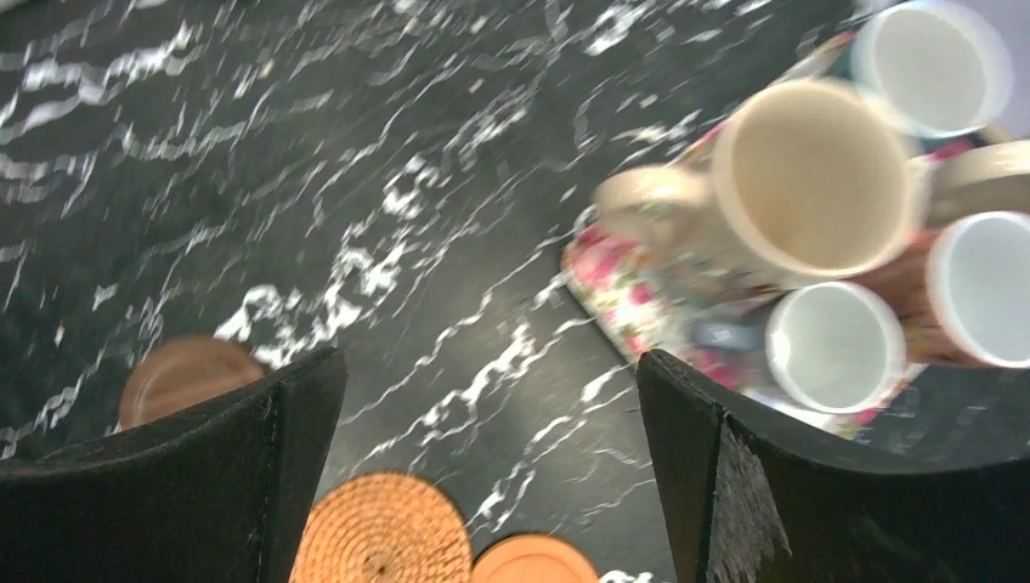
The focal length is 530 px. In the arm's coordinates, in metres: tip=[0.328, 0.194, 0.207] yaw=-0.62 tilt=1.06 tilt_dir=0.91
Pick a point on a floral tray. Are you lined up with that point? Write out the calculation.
Floral tray: at (604, 273)
Where the gripper would land, going straight down: (482, 379)
Offset right in the image ≈ 0.083 m
Offset up in the image ≈ 0.070 m
Image right, in the arm's axes = (cos(yaw), sin(yaw)) = (cos(-0.62), sin(-0.62)) = (0.814, -0.581)
Image up, in the arm's axes = (-sin(yaw), cos(yaw)) = (0.581, 0.814)
Move = offset right × image right + offset up × image up = 0.083 × (0.814, -0.581) + 0.070 × (0.581, 0.814) = (0.108, 0.009) m
New position = tip + move = (0.328, 0.194) + (0.108, 0.009) = (0.436, 0.203) m
Distance to move = √(0.108² + 0.009²) = 0.108 m
Lined up (within 0.02 m)? 0.108 ≥ 0.02, so no
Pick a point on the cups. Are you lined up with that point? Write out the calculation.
Cups: at (807, 182)
Where the gripper would land, going straight down: (482, 379)
Offset right in the image ≈ 0.165 m
Offset up in the image ≈ 0.094 m
Image right, in the arm's axes = (cos(yaw), sin(yaw)) = (cos(-0.62), sin(-0.62)) = (0.814, -0.581)
Image up, in the arm's axes = (-sin(yaw), cos(yaw)) = (0.581, 0.814)
Move = offset right × image right + offset up × image up = 0.165 × (0.814, -0.581) + 0.094 × (0.581, 0.814) = (0.189, -0.019) m
New position = tip + move = (0.328, 0.194) + (0.189, -0.019) = (0.517, 0.175) m
Distance to move = √(0.189² + (-0.019)²) = 0.190 m
Lined up (within 0.02 m)? 0.190 ≥ 0.02, so no
